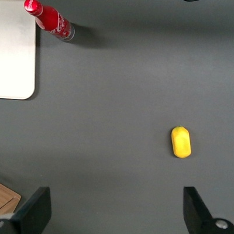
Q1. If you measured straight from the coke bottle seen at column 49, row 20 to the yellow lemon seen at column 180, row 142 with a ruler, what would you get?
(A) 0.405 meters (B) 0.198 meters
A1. A

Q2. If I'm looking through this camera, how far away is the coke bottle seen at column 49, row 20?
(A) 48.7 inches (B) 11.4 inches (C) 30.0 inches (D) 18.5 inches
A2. D

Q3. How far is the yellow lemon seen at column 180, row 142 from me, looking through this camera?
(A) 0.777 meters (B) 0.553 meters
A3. B

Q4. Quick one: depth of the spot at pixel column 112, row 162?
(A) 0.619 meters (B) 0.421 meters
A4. A

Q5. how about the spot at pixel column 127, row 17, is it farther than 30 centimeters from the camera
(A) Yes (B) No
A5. A

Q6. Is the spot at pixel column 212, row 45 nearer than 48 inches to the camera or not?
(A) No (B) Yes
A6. B

